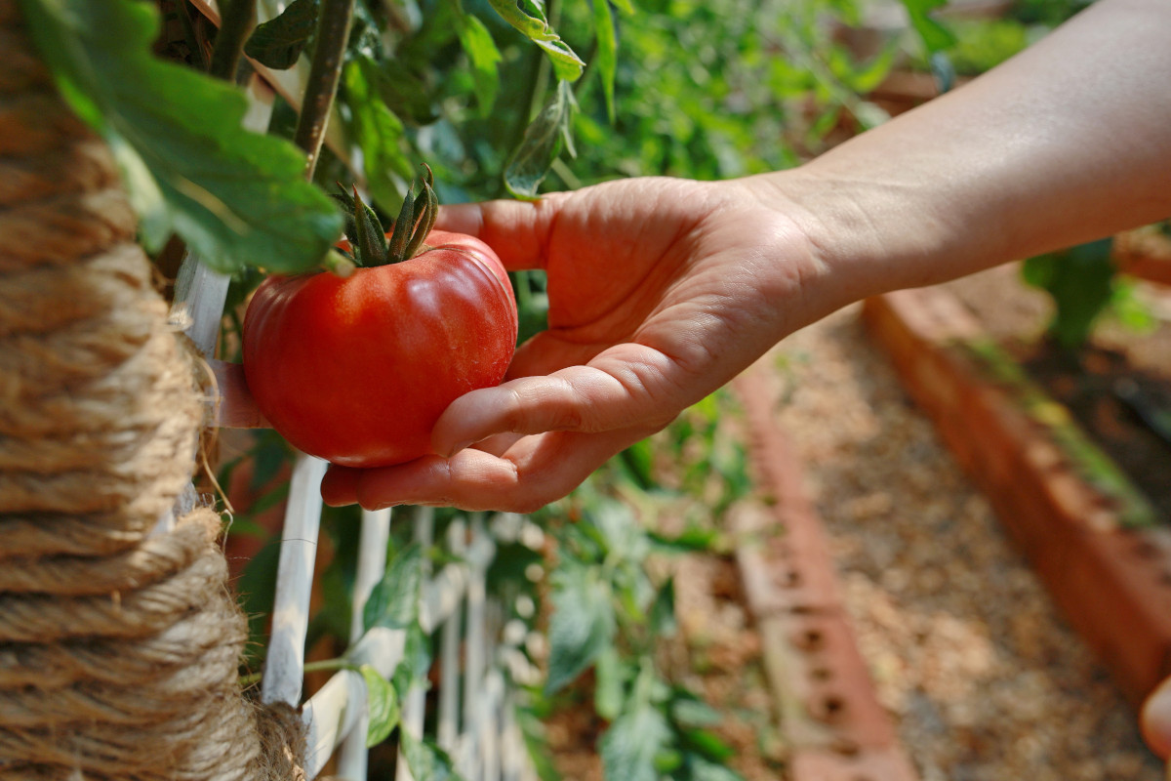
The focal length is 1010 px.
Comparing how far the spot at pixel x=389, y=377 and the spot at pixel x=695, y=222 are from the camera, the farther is the spot at pixel x=695, y=222.
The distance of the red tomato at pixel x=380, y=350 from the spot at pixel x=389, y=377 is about 0.3 in.
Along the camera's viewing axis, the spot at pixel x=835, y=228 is 16.7 in out.
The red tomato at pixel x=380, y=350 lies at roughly 11.8 in from the camera.
